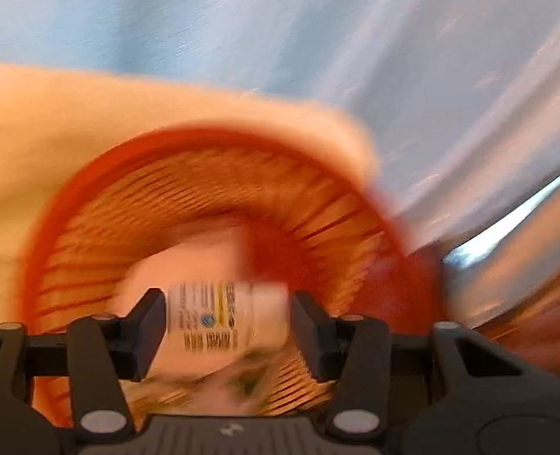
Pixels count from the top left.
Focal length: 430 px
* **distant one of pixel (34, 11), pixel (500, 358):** Pixel (34, 11)
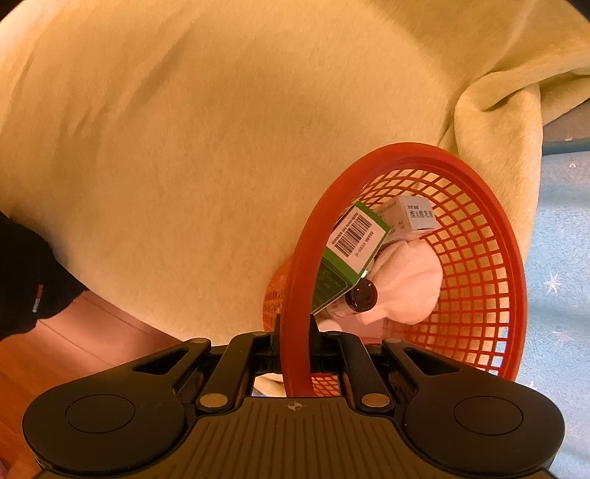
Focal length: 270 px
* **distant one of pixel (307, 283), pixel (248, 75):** Pixel (248, 75)
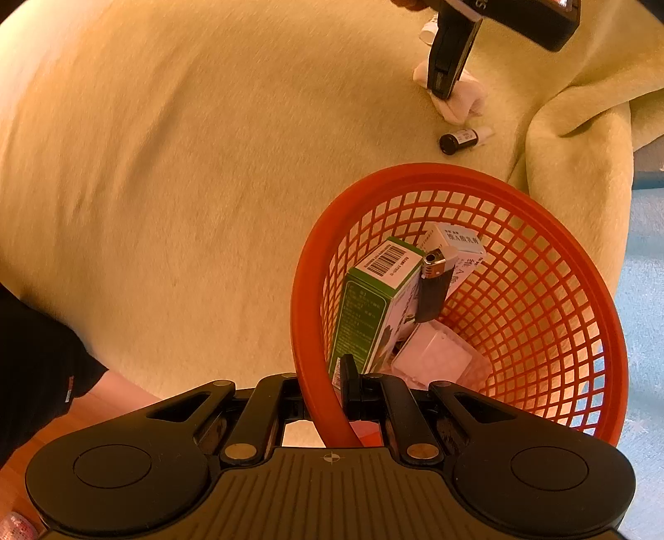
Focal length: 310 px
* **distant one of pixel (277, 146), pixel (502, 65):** Pixel (502, 65)
